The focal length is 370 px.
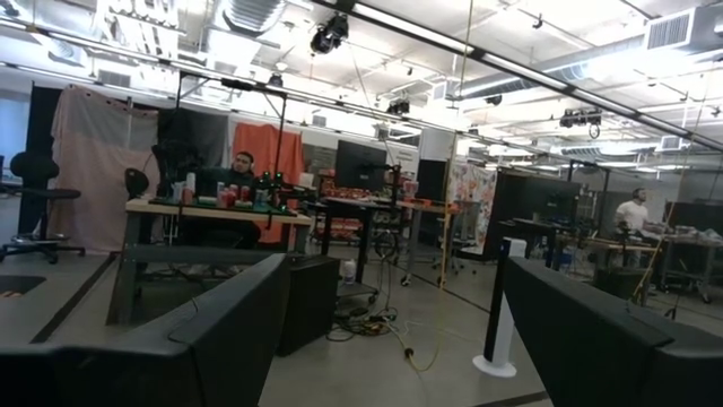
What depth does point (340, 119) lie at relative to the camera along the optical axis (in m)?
4.896

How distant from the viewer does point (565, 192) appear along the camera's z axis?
3.532 metres

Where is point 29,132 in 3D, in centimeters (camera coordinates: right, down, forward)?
(-324.7, -71.7, 351.0)

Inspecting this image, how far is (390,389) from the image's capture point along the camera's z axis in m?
1.850

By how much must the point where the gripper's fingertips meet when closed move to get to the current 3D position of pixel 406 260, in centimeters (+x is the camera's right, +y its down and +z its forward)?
(46.8, 60.1, 413.1)

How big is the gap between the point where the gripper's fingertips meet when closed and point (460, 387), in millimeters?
2119

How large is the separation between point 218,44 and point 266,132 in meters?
1.184

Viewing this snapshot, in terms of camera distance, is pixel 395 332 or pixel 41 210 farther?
pixel 41 210

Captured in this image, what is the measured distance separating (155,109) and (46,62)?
1.353 metres

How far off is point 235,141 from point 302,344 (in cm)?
214.8

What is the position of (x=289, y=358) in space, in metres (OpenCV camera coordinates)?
(-0.420, 0.852, 2.044)

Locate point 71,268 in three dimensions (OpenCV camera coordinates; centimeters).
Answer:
(-253.2, 53.2, 312.6)

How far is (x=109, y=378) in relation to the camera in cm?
4.0

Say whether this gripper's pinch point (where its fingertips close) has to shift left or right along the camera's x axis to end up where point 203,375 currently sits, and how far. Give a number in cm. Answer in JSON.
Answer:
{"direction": "left", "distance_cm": 3.7}

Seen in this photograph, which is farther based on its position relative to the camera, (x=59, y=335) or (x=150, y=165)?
(x=150, y=165)

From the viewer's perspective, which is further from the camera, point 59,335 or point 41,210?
point 41,210

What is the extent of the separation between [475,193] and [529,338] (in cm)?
423.5

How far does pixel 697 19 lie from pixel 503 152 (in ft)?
8.333

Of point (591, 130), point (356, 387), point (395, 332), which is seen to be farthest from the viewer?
point (591, 130)

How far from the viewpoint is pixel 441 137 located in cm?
497.2

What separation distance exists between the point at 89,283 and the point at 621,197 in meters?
6.012

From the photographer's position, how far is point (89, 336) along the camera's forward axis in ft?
6.728

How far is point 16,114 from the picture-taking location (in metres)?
3.712

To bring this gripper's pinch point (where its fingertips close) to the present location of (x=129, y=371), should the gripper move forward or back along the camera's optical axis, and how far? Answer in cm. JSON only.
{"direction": "back", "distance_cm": 6.6}

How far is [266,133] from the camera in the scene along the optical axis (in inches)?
142.36

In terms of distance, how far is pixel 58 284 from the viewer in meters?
2.749

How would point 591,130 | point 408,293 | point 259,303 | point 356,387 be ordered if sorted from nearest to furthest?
point 259,303, point 356,387, point 408,293, point 591,130
